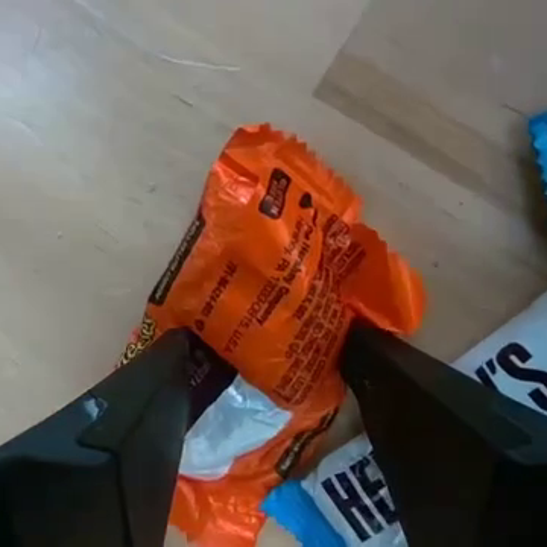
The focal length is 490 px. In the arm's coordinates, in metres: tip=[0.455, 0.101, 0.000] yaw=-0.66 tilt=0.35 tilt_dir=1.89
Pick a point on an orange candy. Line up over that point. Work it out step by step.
Orange candy: at (271, 310)
Where the gripper would land: (285, 355)
Gap right in the picture ≈ 0.000 m
Gap up in the picture ≈ 0.014 m
Picture right, in the arm's axes = (cos(yaw), sin(yaw)) = (cos(-0.66), sin(-0.66)) = (0.790, -0.613)
Picture up, in the arm's axes = (-sin(yaw), cos(yaw)) = (0.613, 0.790)
Move = gap right × picture right + gap up × picture up = 0.000 × (0.790, -0.613) + 0.014 × (0.613, 0.790) = (0.009, 0.011) m
Goal = tip + move = (0.455, 0.101) + (0.009, 0.011) = (0.464, 0.112) m
Length of the move = √(0.009² + 0.011²) = 0.014 m
Lined up already (within 0.02 m)? 0.014 < 0.02, so yes
